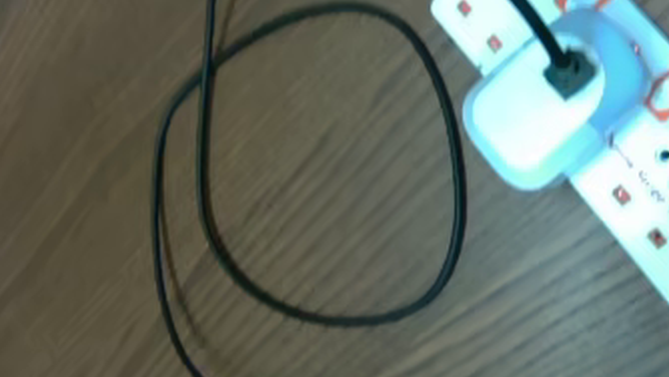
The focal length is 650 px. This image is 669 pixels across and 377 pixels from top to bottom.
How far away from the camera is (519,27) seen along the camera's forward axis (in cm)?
27.7

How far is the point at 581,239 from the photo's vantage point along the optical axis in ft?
0.94

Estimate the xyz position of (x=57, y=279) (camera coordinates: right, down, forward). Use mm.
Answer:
(-195, 66, 481)

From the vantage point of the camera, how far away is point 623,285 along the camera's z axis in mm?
275

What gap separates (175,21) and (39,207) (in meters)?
0.18

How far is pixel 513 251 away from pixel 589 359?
0.06 metres

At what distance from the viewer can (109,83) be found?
0.45 meters

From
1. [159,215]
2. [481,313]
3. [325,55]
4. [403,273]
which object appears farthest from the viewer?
[159,215]

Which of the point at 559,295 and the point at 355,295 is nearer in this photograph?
the point at 559,295

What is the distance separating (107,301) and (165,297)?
0.07 metres

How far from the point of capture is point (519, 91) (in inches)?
9.69

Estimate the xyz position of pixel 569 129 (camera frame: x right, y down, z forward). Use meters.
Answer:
(0.087, -0.022, 0.235)

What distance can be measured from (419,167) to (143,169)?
19.5 centimetres

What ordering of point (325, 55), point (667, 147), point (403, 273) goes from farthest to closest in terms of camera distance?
1. point (325, 55)
2. point (403, 273)
3. point (667, 147)

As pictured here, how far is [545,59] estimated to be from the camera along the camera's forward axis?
23.9cm

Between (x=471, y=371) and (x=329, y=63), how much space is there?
0.18 metres

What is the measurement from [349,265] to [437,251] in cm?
5.3

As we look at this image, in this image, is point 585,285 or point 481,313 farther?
point 481,313

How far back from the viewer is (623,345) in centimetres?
27.5

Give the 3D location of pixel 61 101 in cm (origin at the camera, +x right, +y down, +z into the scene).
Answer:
(-18.6, -5.9, 47.6)

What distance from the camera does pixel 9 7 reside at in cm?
50.5

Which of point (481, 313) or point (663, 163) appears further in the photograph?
point (481, 313)

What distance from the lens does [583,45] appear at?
0.23 metres
